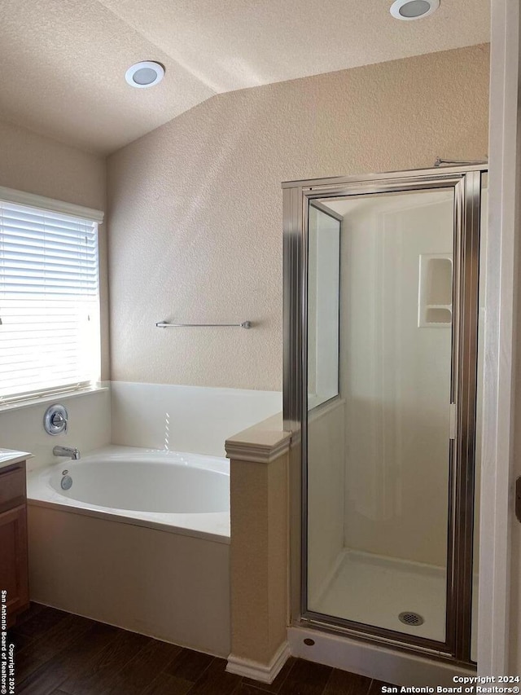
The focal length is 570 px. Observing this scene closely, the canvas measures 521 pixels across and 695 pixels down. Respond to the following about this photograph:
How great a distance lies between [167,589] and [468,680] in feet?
3.81

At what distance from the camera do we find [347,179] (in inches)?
81.4

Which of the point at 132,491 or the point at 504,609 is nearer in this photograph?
the point at 504,609

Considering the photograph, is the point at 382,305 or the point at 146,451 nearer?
the point at 382,305

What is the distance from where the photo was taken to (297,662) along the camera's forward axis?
2.19 m

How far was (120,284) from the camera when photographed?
357 cm

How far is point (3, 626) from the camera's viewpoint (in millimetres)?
2287

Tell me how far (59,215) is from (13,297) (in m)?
0.57

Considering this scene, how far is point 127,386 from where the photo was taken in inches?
141

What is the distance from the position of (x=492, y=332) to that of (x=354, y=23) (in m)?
1.87

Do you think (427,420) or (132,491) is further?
(132,491)

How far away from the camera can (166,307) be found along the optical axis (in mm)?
3432

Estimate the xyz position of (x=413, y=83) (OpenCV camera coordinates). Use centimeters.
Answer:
(72, -125, 268)

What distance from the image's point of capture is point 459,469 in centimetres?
198

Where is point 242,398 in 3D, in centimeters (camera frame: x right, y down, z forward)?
(-10, 29, 321)

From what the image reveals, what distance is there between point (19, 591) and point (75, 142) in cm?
237

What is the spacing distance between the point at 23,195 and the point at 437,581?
2.65m

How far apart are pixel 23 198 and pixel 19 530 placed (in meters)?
1.64

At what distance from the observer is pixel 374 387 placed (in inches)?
105

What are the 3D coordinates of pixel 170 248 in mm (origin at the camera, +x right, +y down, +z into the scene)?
(-538, -594, 3391)

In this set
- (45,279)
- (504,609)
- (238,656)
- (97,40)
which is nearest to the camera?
(504,609)

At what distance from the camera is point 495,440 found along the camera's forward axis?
105 cm

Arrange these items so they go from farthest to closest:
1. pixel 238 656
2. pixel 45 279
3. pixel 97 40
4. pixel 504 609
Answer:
pixel 45 279 > pixel 97 40 > pixel 238 656 > pixel 504 609
